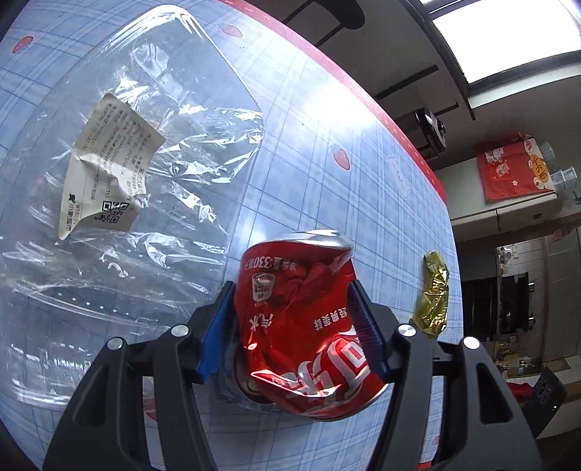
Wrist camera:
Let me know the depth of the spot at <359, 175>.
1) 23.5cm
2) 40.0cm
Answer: 1
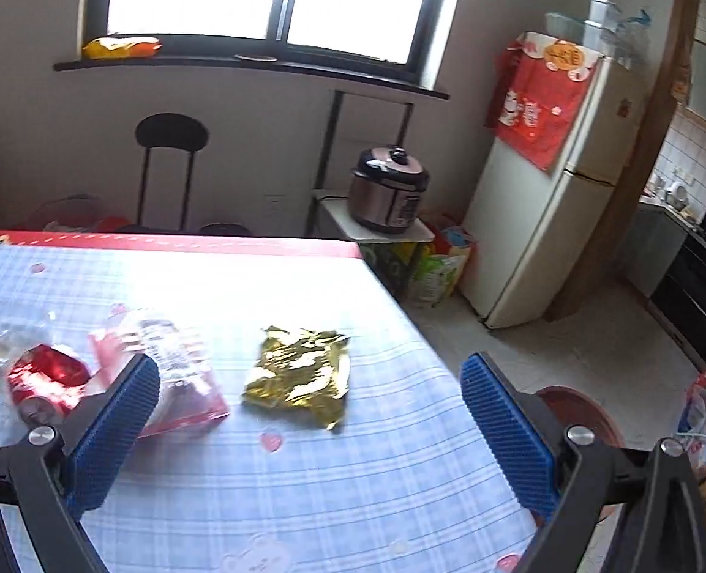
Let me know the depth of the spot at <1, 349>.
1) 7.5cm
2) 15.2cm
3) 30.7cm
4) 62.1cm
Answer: 3
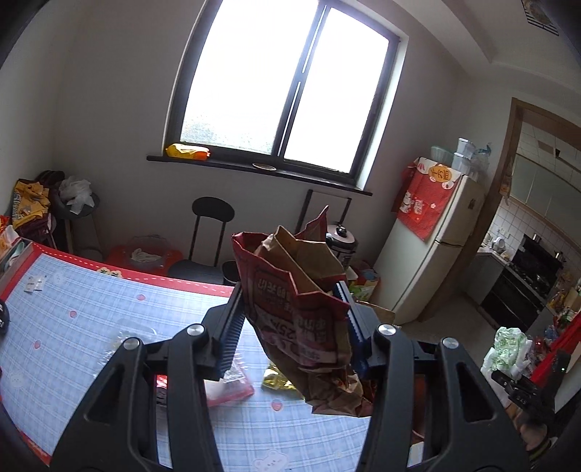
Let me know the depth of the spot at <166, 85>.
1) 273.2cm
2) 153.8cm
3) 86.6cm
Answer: 3
